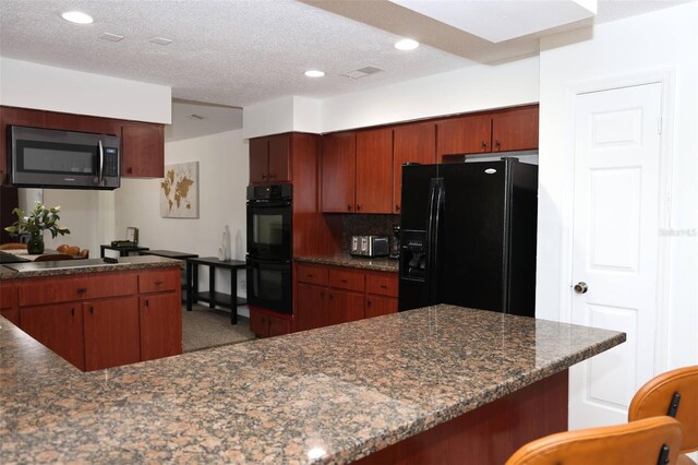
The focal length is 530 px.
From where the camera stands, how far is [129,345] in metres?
3.97

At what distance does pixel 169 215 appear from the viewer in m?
8.14

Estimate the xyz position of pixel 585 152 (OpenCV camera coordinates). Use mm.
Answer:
(1366, -464, 3057)

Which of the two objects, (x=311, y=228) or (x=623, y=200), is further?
(x=311, y=228)

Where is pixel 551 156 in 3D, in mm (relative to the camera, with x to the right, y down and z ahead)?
(1233, -462, 3221)

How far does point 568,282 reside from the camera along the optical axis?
3.13 meters

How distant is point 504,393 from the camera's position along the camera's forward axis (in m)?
1.27

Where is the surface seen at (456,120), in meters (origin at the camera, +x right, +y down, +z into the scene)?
(0.84, -0.87, 4.11)

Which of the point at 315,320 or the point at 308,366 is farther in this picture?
the point at 315,320

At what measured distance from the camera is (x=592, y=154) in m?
3.02

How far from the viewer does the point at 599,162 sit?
299cm

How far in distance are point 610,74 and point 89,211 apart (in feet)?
27.0

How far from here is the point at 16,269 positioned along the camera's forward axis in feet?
11.8

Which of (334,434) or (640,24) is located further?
(640,24)

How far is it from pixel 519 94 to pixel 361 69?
1.18 metres

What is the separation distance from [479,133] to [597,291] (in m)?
1.51

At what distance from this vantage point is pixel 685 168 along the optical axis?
266 centimetres

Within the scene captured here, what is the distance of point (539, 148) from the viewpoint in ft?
10.9

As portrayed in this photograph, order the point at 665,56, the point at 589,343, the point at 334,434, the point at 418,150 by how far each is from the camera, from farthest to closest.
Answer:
the point at 418,150 > the point at 665,56 > the point at 589,343 > the point at 334,434

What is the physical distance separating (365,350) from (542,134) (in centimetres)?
228

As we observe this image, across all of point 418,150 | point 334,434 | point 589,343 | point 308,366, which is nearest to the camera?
point 334,434

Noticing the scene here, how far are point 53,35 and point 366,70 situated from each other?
82.9 inches

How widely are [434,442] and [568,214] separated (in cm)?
213
